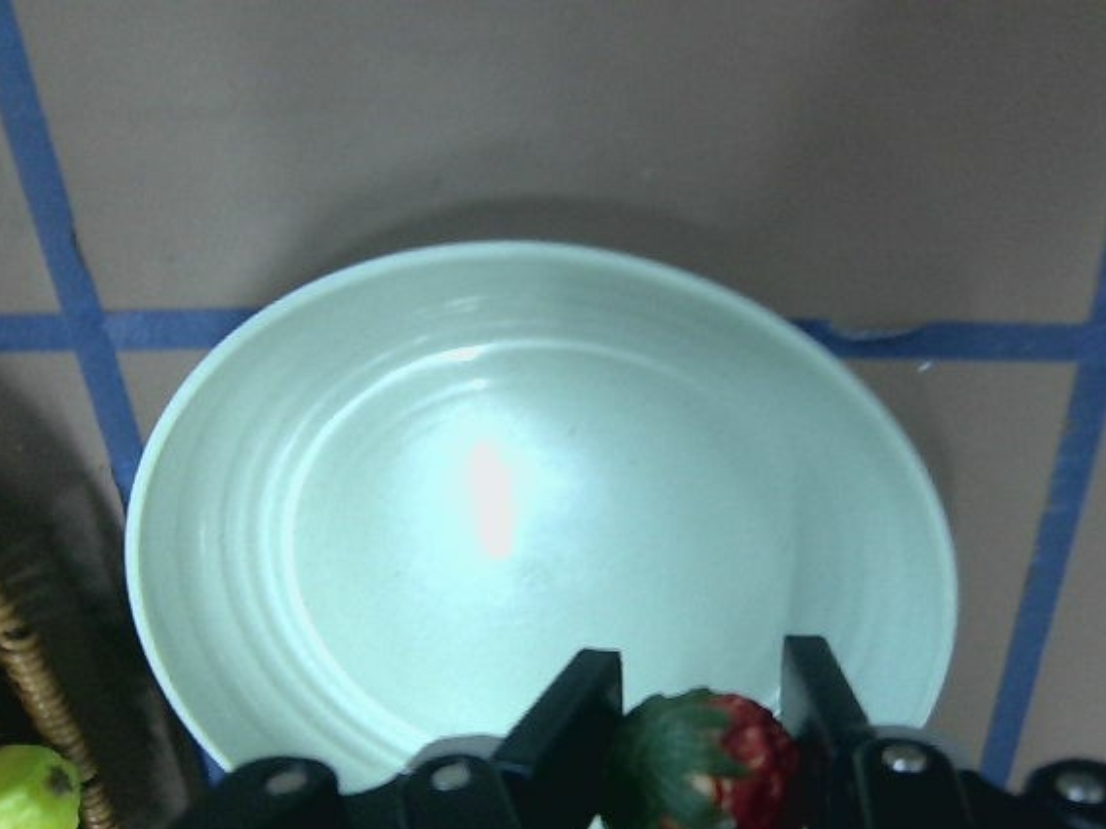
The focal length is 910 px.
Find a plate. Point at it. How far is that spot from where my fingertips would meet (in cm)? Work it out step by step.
Where the fingertips would meet: at (696, 687), depth ≈ 15.9 cm
Plate: at (469, 463), depth ≈ 22.1 cm
Forward = object depth − fingertip depth = 22.1 − 15.9 = 6.2 cm
Right of the fingertips ≈ -5.0 cm
Down from the fingertips ≈ -3.9 cm
Straight-line distance = √(forward² + right² + down²) = √(6.2² + (-5.0)² + (-3.9)²) = 8.9 cm
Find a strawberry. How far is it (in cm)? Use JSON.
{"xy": [703, 808], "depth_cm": 12.3}
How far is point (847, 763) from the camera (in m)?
0.113
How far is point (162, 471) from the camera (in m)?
0.203
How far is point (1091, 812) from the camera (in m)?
0.099
